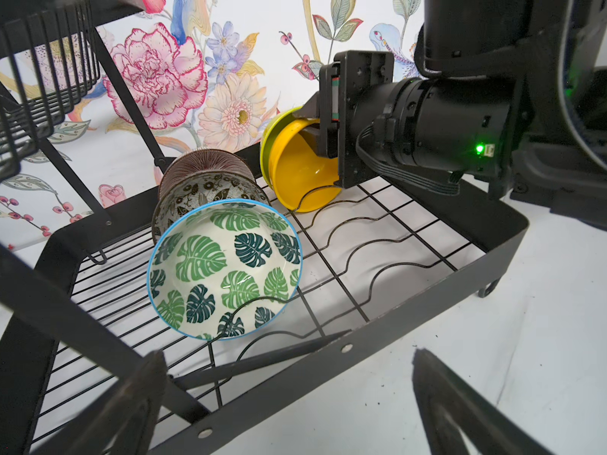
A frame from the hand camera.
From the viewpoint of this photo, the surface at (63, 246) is 307 millimetres away.
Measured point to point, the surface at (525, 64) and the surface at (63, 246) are 452 millimetres apart.
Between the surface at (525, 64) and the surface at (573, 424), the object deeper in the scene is the surface at (573, 424).
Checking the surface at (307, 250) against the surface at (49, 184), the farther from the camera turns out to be the surface at (49, 184).
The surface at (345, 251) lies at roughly 266 millimetres from the camera.
